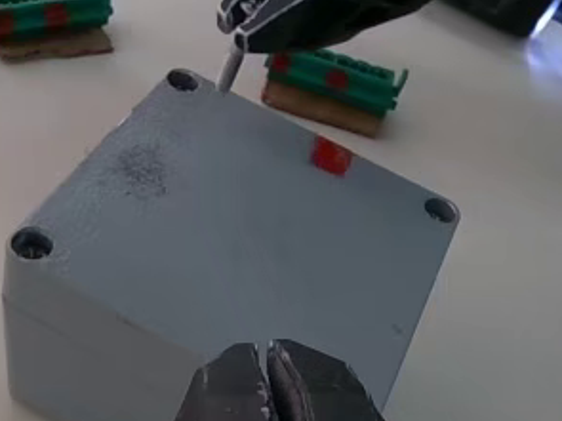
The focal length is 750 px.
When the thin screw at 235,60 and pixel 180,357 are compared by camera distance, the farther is the thin screw at 235,60.
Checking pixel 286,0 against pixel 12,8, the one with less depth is pixel 286,0.
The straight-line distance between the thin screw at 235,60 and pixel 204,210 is 3.6 cm.
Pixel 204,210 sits 15.6 cm from the camera.
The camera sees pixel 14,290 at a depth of 14.0 cm.
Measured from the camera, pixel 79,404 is 15.8 cm away.
